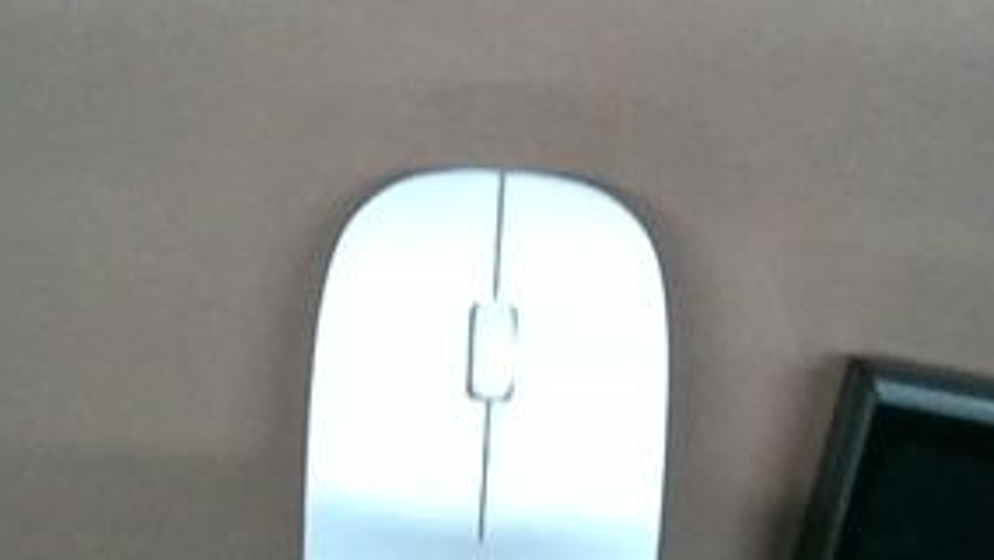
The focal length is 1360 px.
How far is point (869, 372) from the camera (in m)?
0.23
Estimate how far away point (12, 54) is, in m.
0.23
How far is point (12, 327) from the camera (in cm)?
23.7
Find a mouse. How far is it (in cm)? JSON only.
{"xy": [488, 407], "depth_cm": 21.1}
